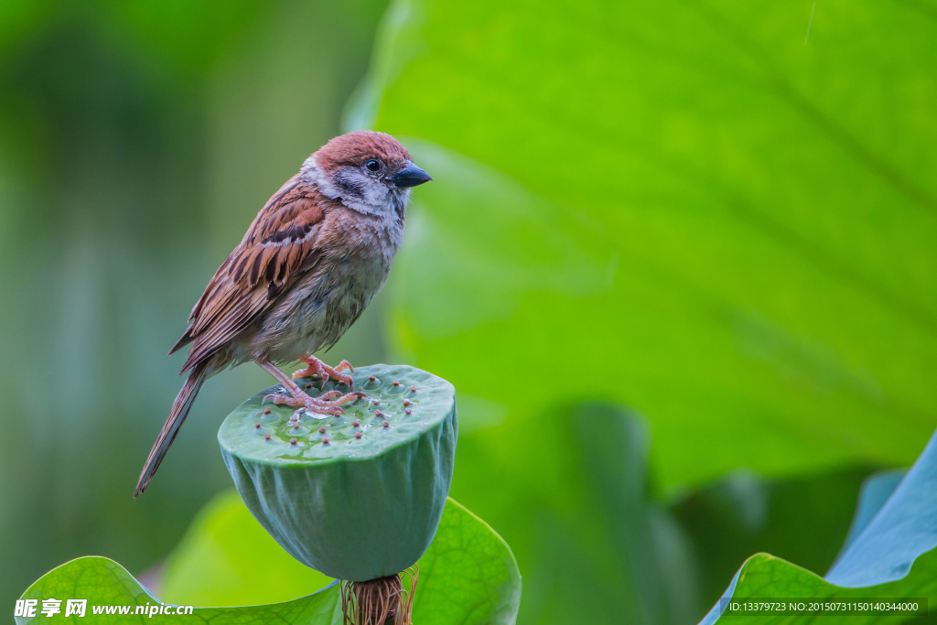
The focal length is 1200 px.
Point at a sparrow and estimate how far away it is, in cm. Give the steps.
Location: (299, 276)
Edges: (135, 496), (397, 142)
Span in the image = √((397 − 135)² + (496 − 142)²) = 440 px
True span ≈ 14.6 cm
Distance = focal length × true span / span in the image = 1200 × 14.6 / 440 = 39.8 cm
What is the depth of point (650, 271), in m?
0.549
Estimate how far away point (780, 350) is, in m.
0.542
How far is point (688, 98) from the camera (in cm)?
50.4
